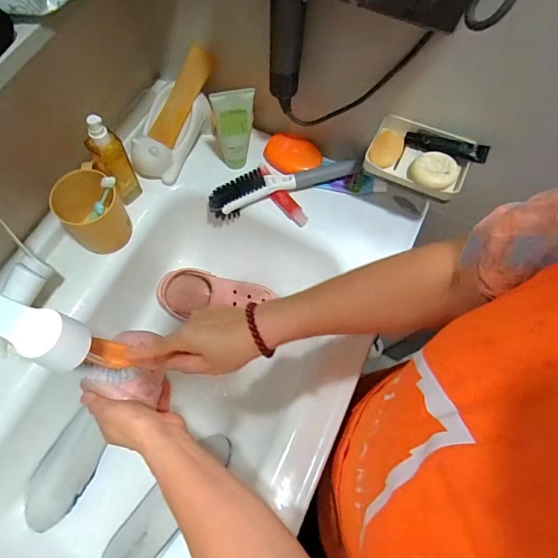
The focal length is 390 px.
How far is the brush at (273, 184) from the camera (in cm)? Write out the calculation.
Opposite edges: (210, 212), (356, 160)
Actual span across the view ≈ 24.6 cm
Apparent span = √((356 - 210)² + (212 - 160)²) = 155 px
Depth = focal length · actual span / apparent span = 390 · 24.6 / 155 = 61.9 cm
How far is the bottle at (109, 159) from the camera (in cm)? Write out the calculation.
Opposite edges: (86, 116), (137, 198)
Actual span across the view ≈ 13.5 cm
Apparent span = √((137 - 86)² + (198 - 116)²) = 97 px
Depth = focal length · actual span / apparent span = 390 · 13.5 / 97 = 54.3 cm
